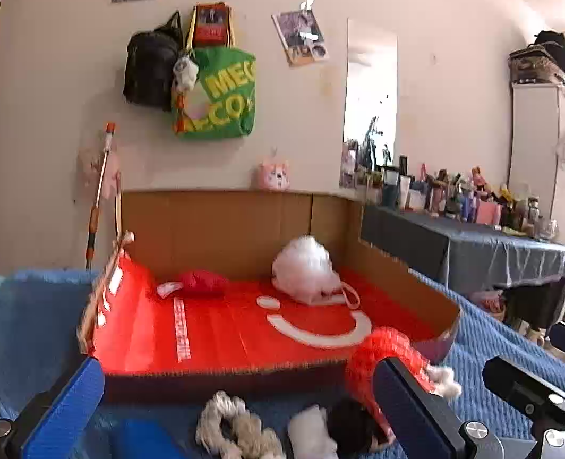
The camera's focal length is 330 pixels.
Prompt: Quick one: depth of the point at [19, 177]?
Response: Roughly 1.115 meters.

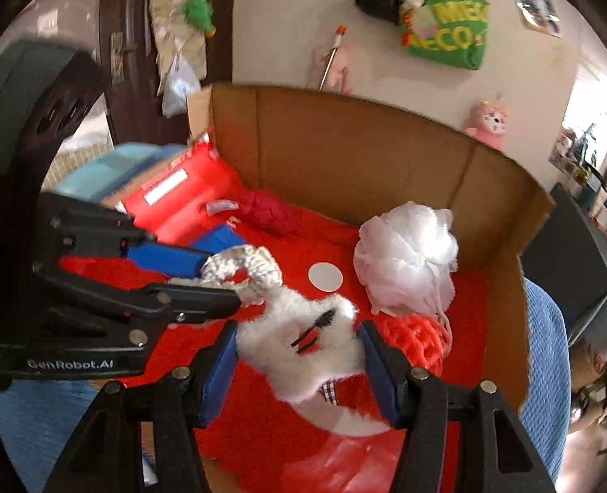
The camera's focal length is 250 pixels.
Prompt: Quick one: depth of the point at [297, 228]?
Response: Roughly 0.259 meters.

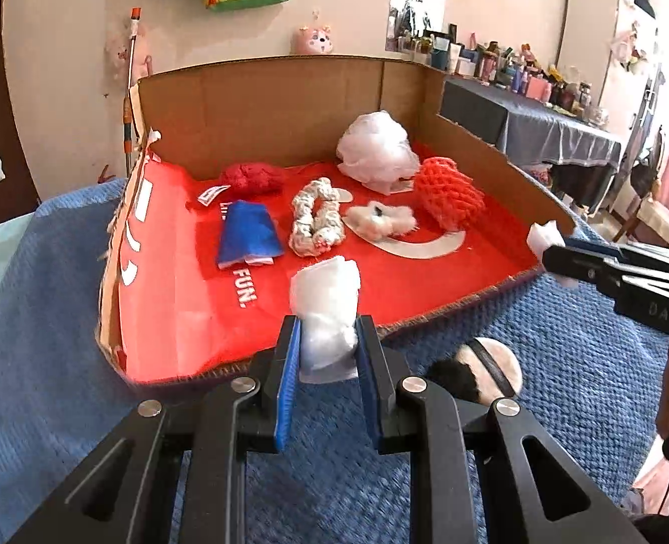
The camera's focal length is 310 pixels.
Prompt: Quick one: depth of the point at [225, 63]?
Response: Roughly 0.245 meters.

